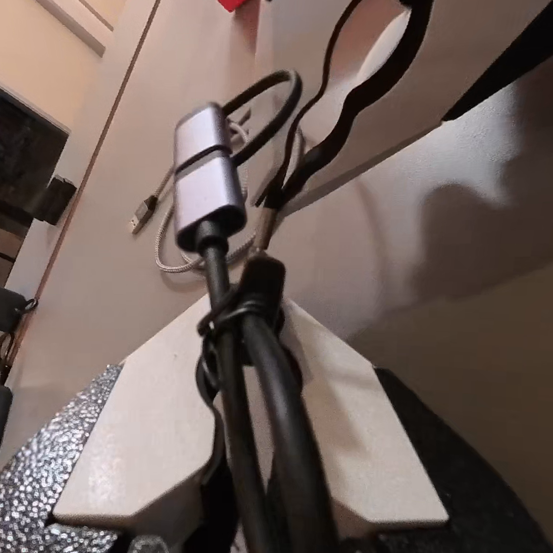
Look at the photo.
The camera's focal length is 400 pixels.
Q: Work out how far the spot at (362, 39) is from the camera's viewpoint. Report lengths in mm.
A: Around 242 mm.
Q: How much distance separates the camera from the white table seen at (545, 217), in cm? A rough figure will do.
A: 14 cm, roughly.
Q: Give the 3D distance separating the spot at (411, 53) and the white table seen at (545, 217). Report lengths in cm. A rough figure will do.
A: I get 6 cm.
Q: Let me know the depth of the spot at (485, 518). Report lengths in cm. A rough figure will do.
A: The depth is 6 cm.
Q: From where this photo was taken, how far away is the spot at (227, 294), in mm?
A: Close to 76 mm.
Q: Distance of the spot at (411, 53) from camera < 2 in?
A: no
